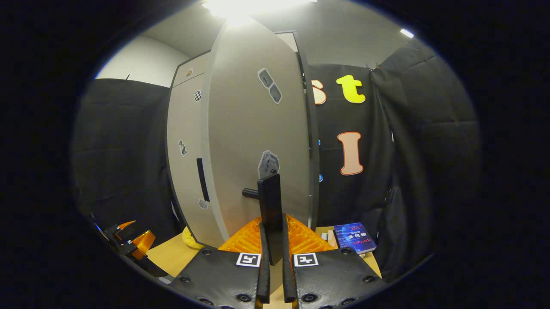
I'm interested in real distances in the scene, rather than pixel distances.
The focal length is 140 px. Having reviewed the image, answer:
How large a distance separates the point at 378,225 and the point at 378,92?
3.629ft

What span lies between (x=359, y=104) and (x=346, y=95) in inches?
4.40

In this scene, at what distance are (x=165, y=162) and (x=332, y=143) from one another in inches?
49.70

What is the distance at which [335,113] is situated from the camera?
807 mm

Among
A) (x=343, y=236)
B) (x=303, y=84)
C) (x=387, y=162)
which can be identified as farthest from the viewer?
(x=387, y=162)

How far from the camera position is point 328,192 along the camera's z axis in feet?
2.80

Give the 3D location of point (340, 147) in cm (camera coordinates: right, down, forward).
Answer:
(40.8, -7.6, 81.9)

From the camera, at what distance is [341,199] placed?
84.0 cm

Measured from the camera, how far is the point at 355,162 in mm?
804

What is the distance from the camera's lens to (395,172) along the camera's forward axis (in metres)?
0.67

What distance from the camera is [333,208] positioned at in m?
0.85

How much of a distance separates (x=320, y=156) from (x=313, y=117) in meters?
0.58

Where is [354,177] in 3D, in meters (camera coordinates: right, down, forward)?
(0.519, 0.148, 0.813)

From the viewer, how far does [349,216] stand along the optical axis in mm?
833

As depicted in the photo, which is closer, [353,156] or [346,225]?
[346,225]

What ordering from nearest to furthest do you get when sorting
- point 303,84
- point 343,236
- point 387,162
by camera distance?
1. point 303,84
2. point 343,236
3. point 387,162

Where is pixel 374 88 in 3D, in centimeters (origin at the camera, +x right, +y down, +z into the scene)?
(72.5, -58.0, 71.0)

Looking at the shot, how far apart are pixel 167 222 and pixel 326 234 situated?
1.30 m

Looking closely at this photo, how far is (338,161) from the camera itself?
0.83 m

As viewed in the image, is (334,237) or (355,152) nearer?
(334,237)

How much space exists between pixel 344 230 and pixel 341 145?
1.901 ft

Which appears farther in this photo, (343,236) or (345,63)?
(345,63)

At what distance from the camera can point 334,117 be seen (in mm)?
812
